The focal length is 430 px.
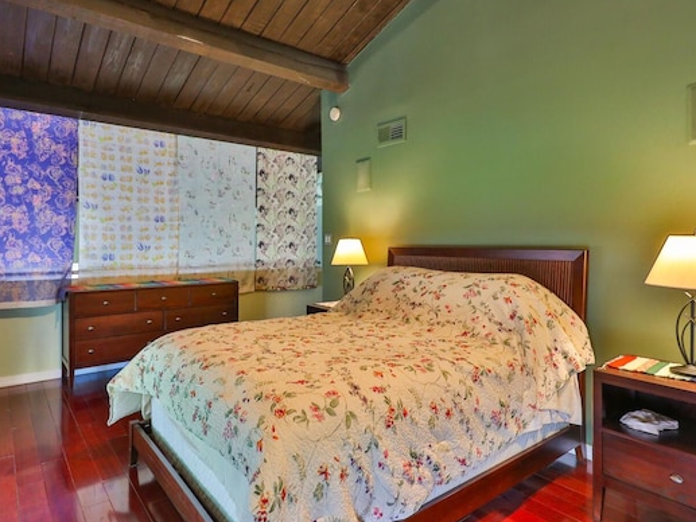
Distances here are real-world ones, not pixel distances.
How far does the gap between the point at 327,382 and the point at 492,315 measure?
113cm

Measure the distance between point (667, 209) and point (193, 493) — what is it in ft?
8.11

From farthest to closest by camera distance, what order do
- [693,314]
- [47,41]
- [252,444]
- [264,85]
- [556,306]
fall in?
[264,85], [47,41], [556,306], [693,314], [252,444]

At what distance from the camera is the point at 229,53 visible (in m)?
3.09

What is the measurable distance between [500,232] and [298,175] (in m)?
2.69

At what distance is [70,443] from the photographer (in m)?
2.40

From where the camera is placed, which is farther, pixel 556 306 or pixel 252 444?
pixel 556 306

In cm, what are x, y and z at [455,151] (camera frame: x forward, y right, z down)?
(308, 75, -77)

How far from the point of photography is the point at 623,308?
2.36 m

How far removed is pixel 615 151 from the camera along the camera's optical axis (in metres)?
2.34

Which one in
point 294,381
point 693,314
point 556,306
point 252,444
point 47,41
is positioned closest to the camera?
point 252,444

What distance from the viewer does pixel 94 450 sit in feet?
7.68

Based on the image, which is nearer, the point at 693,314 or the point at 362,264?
the point at 693,314

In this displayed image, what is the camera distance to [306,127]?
495cm

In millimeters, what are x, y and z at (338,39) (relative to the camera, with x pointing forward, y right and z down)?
(3562, -84, -1845)

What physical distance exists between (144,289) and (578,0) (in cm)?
358

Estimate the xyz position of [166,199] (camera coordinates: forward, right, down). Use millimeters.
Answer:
(3958, -1725, -580)

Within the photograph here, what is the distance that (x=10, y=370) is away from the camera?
10.8ft

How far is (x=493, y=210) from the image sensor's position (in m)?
2.88

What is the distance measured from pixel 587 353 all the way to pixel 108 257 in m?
3.63

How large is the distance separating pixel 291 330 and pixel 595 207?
1.77m

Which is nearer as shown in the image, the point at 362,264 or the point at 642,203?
the point at 642,203

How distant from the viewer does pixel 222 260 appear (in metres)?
4.39
